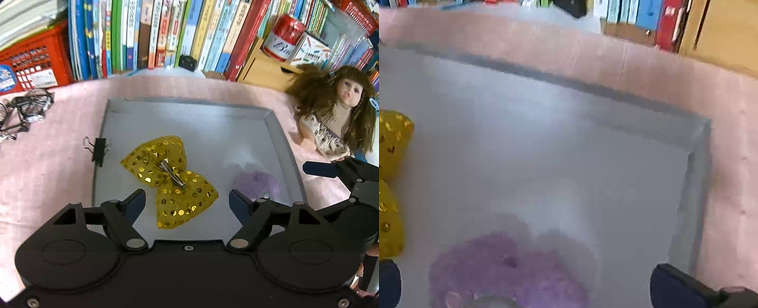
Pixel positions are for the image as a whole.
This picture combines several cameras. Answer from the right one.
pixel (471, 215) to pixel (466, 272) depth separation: 6 centimeters.
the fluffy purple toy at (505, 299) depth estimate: 18 centimeters.
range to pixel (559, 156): 27 centimeters.
